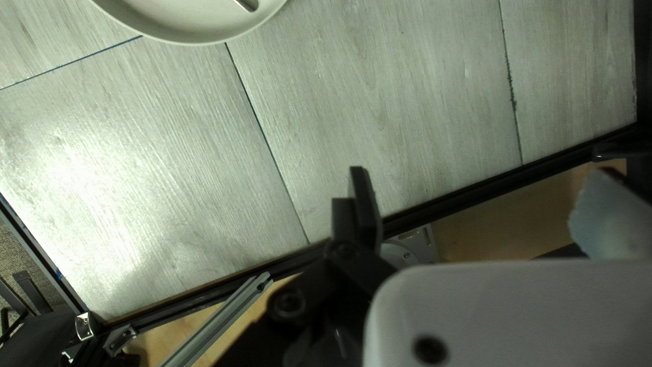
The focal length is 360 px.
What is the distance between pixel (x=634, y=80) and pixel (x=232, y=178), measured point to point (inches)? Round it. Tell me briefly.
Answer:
Going straight from pixel (x=634, y=80) to pixel (x=232, y=178) covers 21in.
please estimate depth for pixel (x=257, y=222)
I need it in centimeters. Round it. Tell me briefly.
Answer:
Pixel (x=257, y=222) sits 47cm from the camera.
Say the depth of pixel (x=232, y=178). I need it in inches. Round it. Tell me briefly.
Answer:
From the lens, pixel (x=232, y=178) is about 18in away.
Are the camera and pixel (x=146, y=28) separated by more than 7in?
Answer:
yes
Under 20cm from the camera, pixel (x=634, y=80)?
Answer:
no
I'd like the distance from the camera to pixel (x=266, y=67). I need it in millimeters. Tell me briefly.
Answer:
The z-distance from the camera to pixel (x=266, y=67) is 407mm.
